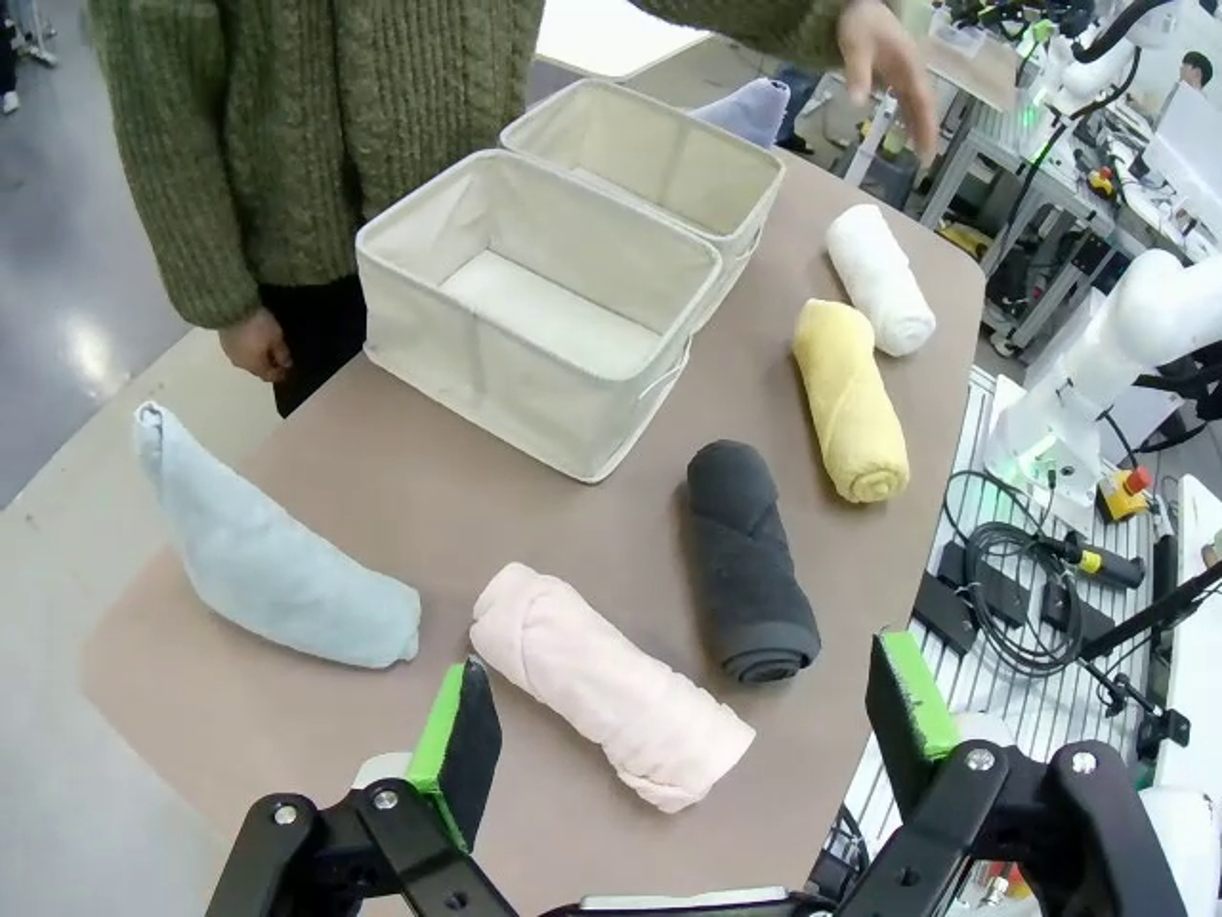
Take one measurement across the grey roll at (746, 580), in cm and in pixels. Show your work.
Real size ~ 20.8 cm
Edge pixels: (712, 443), (771, 681)
Apparent size = sqrt((771 - 712)**2 + (681 - 443)**2) = 245 px
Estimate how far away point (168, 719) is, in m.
0.44
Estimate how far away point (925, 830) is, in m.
0.07
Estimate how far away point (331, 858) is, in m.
0.09
